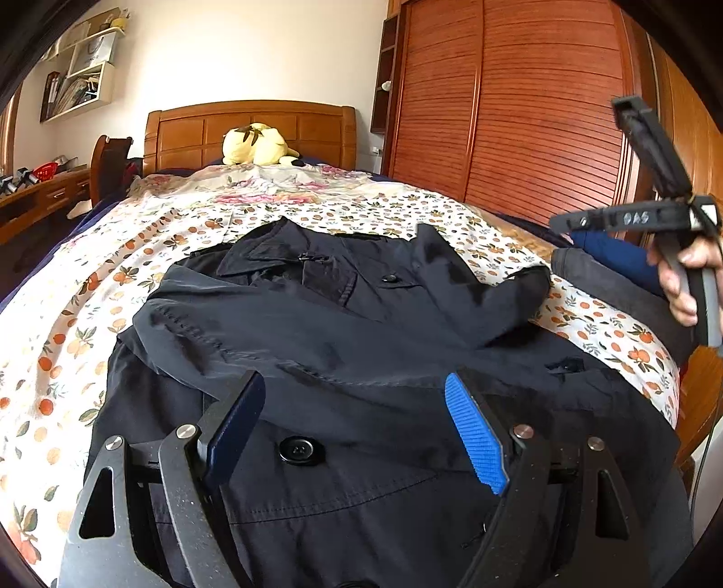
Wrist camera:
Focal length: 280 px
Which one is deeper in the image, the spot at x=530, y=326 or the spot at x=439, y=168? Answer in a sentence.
I'd go with the spot at x=439, y=168.
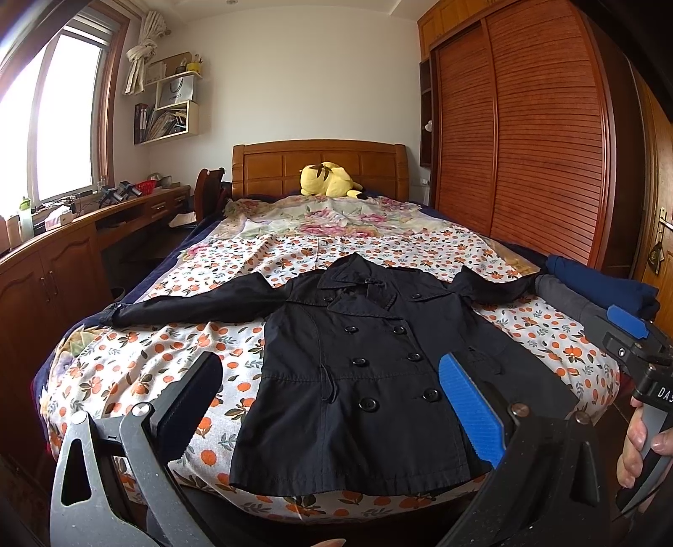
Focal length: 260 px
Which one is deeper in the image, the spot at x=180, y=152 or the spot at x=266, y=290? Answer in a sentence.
I'd go with the spot at x=180, y=152.
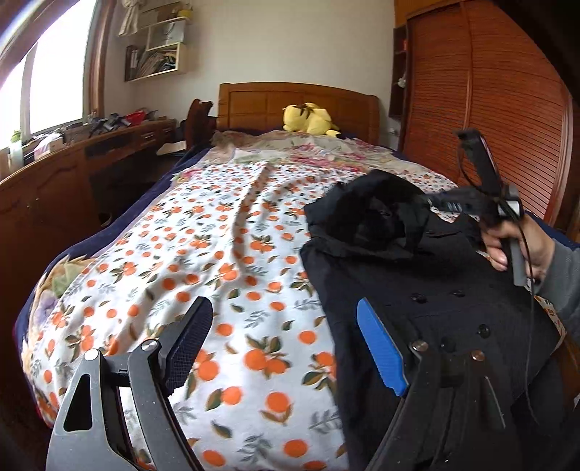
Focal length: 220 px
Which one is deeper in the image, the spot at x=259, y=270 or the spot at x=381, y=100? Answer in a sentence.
I'd go with the spot at x=381, y=100.
